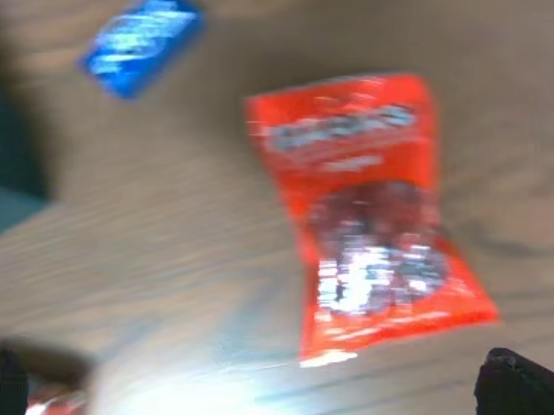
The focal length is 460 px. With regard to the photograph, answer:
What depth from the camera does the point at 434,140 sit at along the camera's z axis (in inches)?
12.20

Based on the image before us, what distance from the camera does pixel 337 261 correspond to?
10.55 inches

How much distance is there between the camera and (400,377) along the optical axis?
28.9 centimetres

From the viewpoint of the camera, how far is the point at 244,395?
28.7 centimetres

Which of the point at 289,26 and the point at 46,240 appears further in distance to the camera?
the point at 289,26

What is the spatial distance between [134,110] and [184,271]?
0.380ft

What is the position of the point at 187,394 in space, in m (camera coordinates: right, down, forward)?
(-0.057, 0.118, 0.287)

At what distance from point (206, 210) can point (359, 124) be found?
0.365 feet

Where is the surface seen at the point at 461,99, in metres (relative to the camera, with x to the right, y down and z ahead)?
(0.121, -0.072, 0.314)

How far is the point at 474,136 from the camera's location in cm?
31.0

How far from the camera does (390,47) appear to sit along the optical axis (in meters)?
0.319

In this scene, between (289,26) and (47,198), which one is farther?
(289,26)

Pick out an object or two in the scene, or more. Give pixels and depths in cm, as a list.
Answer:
- blue packet (142, 39): 29.6 cm
- red snack bag (369, 218): 26.4 cm

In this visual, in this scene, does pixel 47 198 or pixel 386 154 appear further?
pixel 47 198

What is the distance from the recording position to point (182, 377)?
0.289m

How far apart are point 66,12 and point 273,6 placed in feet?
0.487

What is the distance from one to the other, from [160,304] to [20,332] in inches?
3.75

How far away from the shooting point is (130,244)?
11.85 inches
